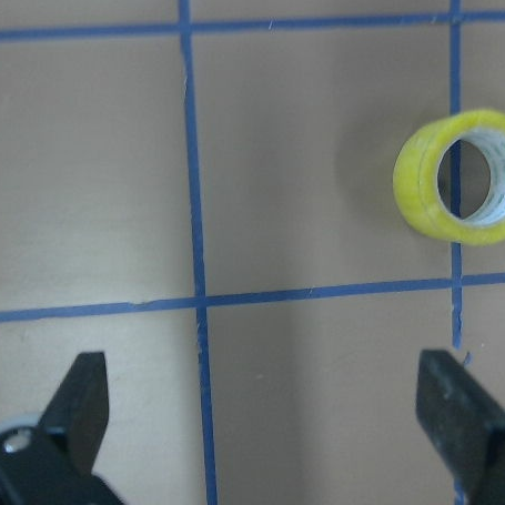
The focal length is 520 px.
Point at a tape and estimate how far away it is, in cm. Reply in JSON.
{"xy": [502, 139], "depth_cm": 43.4}
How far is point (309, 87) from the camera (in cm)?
45.7
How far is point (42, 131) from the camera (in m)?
0.45
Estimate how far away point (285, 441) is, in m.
0.49
